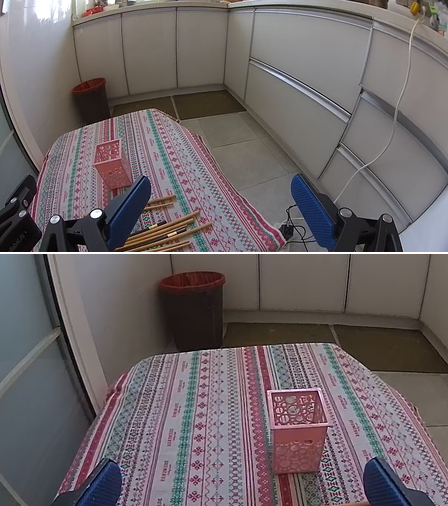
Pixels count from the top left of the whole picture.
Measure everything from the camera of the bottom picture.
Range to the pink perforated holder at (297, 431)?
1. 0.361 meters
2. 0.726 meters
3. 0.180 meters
1
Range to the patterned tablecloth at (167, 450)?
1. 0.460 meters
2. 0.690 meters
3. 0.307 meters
1
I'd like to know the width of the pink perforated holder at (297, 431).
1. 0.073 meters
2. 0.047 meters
1
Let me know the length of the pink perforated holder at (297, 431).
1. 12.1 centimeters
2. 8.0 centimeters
1
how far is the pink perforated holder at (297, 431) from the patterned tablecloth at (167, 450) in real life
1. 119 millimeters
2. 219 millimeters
2
